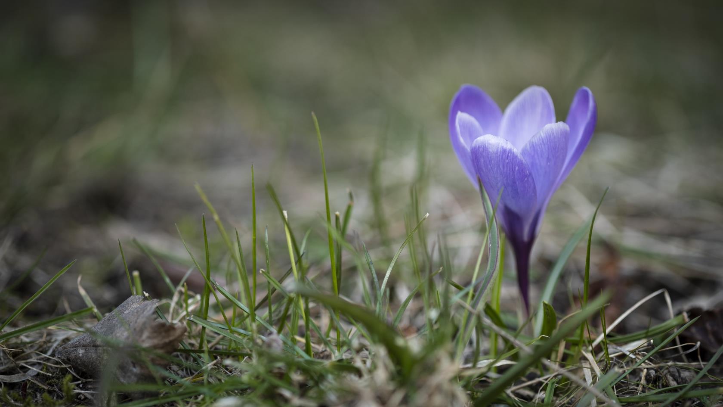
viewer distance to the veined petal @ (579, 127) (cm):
21
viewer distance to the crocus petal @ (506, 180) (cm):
20
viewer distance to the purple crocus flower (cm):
19
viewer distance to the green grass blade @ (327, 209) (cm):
19
